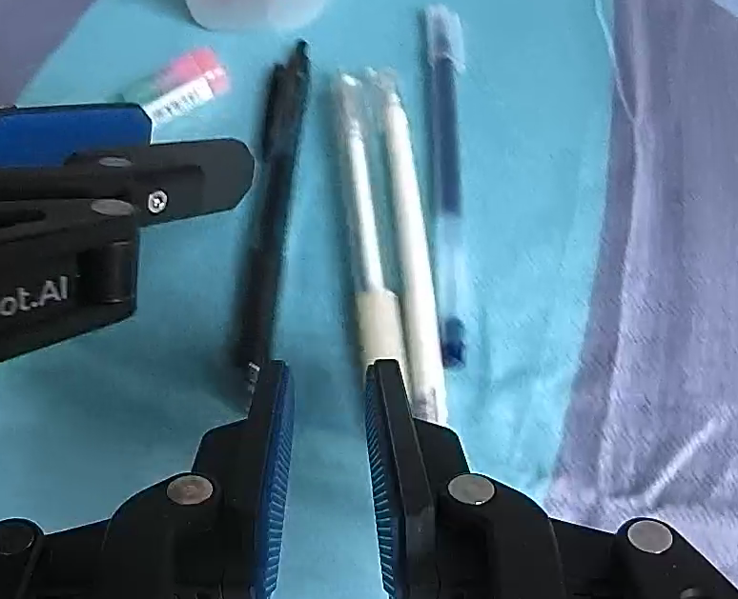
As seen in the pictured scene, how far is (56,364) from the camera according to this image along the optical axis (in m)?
0.164

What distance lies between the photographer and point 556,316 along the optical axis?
0.155m

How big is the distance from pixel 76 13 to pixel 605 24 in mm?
253

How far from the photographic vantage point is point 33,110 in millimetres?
134

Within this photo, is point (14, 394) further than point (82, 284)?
Yes

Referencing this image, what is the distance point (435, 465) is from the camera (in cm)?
9.0

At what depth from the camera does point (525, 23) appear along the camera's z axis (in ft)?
0.677

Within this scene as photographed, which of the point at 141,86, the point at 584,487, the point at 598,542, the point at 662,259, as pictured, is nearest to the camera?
the point at 598,542

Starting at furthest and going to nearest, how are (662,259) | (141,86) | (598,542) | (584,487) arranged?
(141,86) > (662,259) > (584,487) > (598,542)

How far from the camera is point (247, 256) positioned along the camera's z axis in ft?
0.571

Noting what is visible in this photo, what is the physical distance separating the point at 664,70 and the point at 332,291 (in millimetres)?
149

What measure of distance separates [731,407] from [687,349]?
0.021m

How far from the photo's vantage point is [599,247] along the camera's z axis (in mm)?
163

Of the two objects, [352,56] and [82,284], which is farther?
[352,56]

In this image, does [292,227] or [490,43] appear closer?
[292,227]

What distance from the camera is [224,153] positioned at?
136 mm

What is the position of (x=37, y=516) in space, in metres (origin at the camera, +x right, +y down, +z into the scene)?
(-0.094, 0.066, 0.143)

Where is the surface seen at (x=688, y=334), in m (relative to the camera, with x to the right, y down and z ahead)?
(0.090, 0.012, 0.148)

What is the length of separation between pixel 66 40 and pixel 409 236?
206 mm

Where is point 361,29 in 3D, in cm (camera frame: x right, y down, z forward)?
(-0.2, -10.6, 21.5)

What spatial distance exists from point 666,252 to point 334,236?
10.1 cm

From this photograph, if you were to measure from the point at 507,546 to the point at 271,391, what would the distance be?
0.053 metres

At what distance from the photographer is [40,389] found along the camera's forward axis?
0.527 ft
